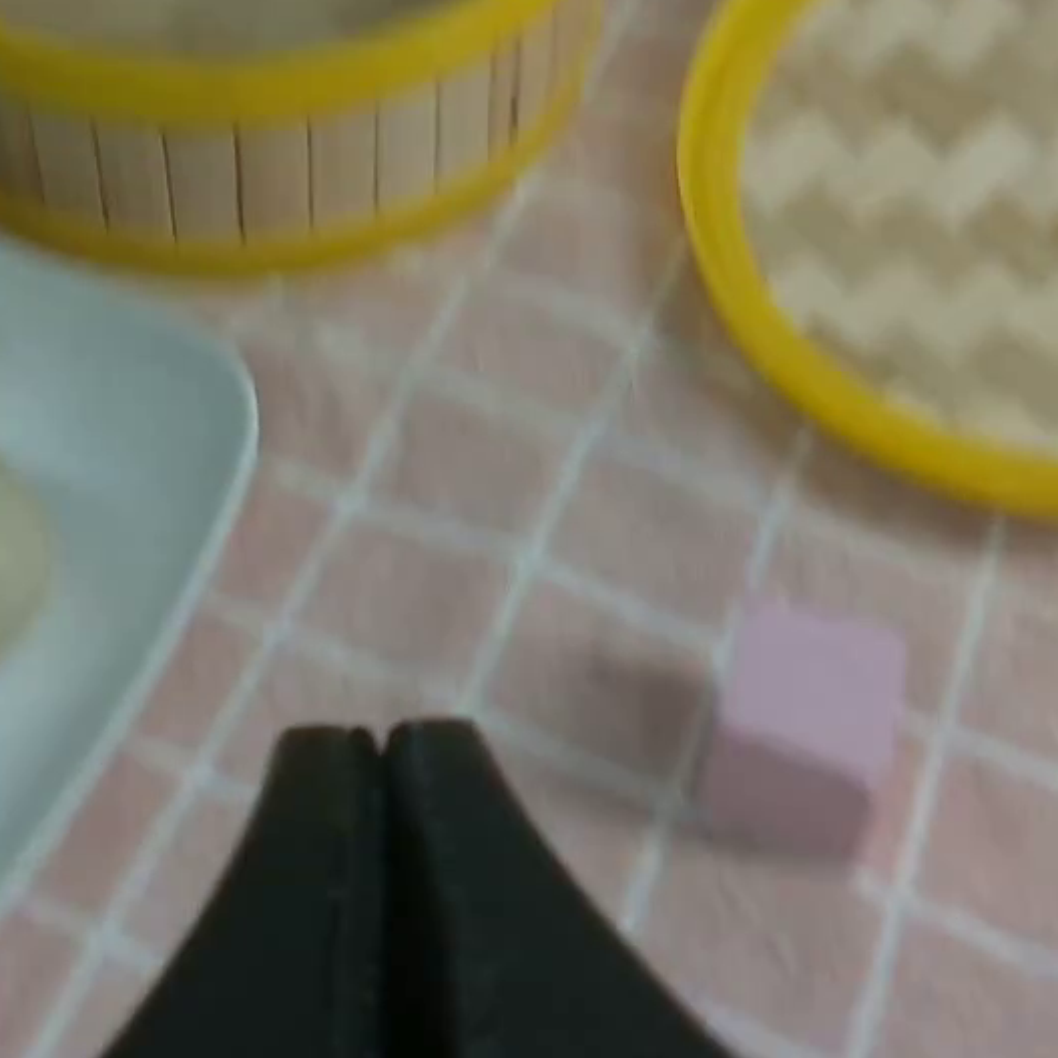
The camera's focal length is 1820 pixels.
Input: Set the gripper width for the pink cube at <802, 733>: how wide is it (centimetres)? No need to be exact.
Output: 3 centimetres
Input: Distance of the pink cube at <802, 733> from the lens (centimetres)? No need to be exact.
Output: 37 centimetres
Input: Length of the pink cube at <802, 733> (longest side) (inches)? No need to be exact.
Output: 2 inches
